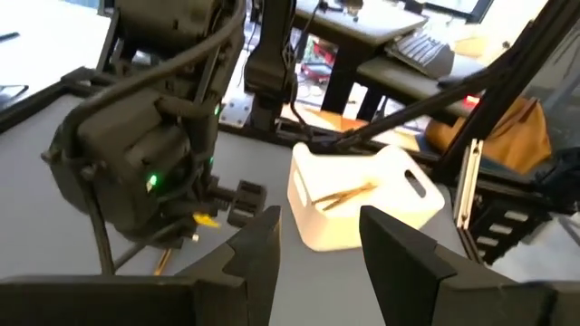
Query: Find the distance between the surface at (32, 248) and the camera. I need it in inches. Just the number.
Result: 12.1
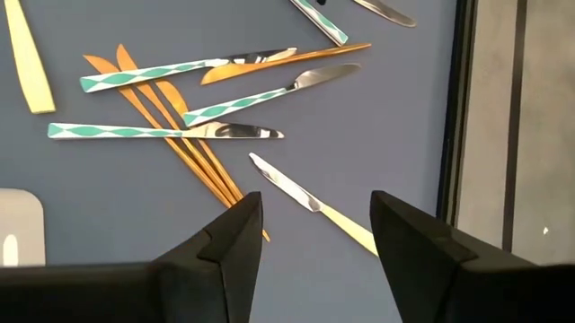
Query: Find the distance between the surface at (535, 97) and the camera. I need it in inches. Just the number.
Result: 62.7
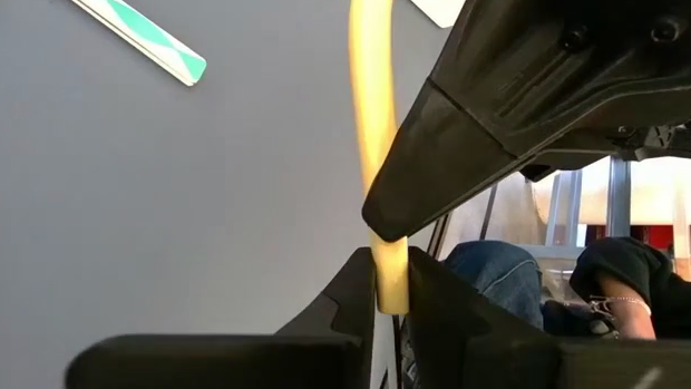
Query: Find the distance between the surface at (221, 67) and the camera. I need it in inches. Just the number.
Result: 8.1
